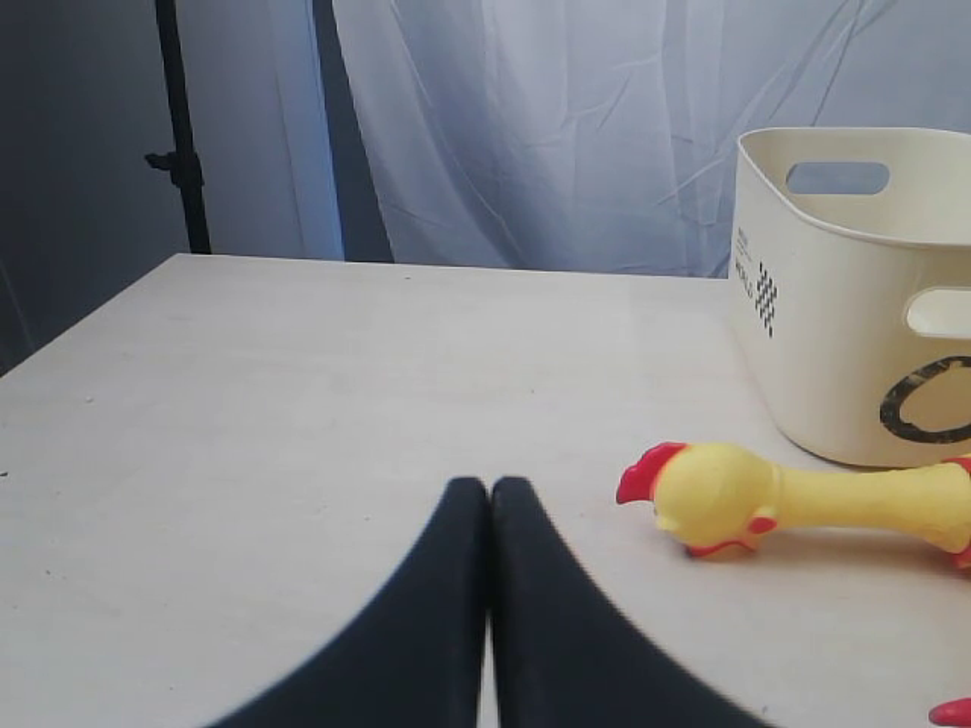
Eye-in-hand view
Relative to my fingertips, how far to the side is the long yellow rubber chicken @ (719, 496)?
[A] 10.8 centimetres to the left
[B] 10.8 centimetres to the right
B
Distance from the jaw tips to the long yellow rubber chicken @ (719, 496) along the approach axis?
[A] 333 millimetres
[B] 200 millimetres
B
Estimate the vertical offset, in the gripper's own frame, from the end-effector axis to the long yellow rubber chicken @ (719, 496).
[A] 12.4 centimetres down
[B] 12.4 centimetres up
A
